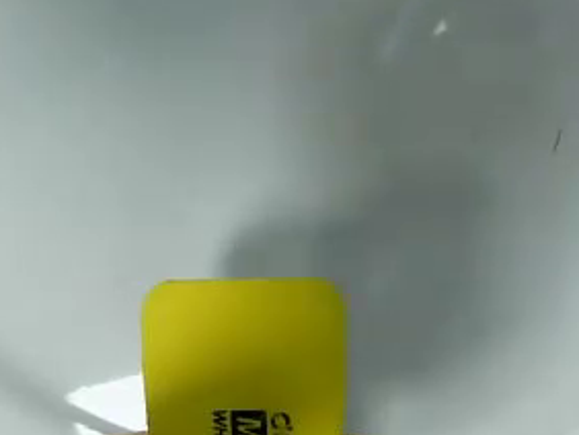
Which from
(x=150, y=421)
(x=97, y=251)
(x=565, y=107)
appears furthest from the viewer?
(x=565, y=107)

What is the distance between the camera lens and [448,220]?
0.554 ft

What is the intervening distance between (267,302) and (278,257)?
0.224ft

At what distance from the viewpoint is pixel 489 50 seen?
184mm

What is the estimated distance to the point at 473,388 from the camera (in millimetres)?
159

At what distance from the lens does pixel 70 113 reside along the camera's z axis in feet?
0.550

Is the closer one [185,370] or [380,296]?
[185,370]

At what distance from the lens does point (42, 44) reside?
0.173m

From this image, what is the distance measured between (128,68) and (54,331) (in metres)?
0.116

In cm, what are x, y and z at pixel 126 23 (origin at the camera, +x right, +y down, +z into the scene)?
(-7.3, -9.1, 17.6)

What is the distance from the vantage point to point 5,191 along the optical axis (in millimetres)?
160

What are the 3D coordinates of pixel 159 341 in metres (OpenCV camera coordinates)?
(-0.029, 0.028, 0.090)

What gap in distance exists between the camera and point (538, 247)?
0.558ft

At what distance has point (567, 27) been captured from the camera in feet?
0.631

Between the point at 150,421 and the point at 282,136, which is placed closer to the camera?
the point at 150,421

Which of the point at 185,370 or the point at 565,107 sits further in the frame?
the point at 565,107

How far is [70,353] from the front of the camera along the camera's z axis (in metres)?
0.151

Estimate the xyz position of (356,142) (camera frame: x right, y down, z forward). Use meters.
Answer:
(0.027, -0.030, 0.172)

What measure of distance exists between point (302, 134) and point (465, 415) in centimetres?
13.4

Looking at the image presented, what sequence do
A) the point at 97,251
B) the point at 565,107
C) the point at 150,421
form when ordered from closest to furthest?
the point at 150,421, the point at 97,251, the point at 565,107

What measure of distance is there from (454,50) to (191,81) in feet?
0.395

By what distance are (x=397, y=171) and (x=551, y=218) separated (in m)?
0.079

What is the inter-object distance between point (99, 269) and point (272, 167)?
0.079 metres
